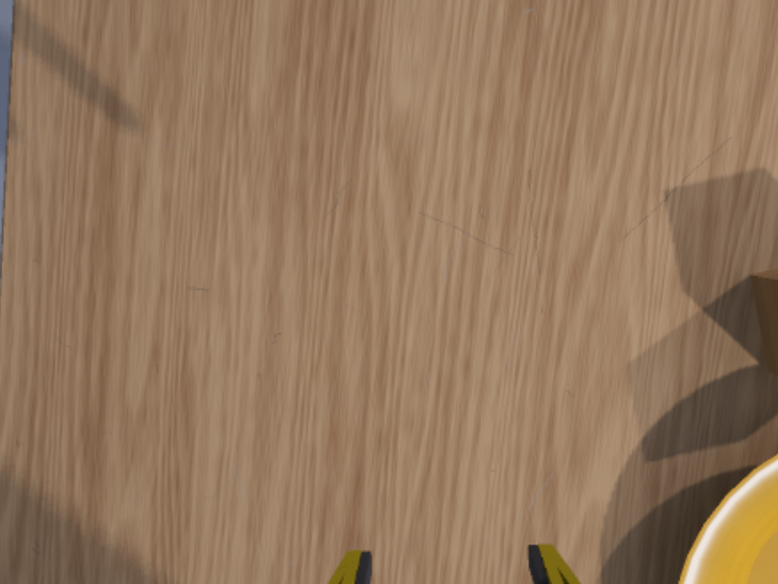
- My fingers need to get to the surface at (255, 394). Left or right, up or down, forward or back, by how much each? Round it.
- left 7 centimeters; up 1 centimeter; forward 10 centimeters
- State the lateral offset of the surface at (656, 462) with respect to the gripper tips. Round it.
- right 8 centimeters
- How far does the hand need to go straight ahead to be even with the surface at (656, 462)? Round it.
- 10 centimeters
